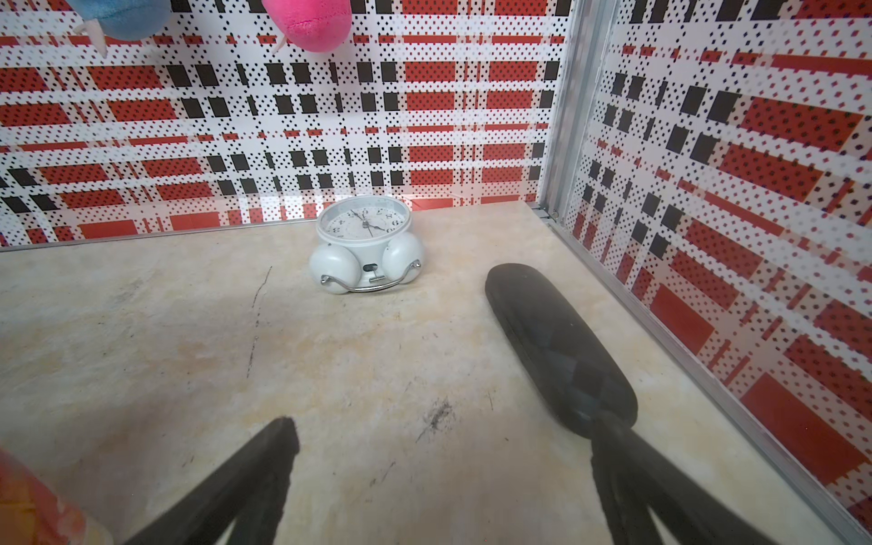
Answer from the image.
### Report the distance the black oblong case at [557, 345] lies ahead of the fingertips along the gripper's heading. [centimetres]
about 12.0 centimetres

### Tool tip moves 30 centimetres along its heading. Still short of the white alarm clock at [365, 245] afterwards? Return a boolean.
false

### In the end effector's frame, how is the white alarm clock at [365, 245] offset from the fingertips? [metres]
0.075 metres left, then 0.028 metres down, then 0.217 metres forward

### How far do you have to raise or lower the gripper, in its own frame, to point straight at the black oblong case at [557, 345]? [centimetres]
6.4 centimetres down

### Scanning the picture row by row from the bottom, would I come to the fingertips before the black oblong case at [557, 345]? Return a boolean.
true

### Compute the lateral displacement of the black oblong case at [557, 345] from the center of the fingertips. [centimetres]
8.8 centimetres right

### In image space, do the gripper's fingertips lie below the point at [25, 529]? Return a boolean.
false

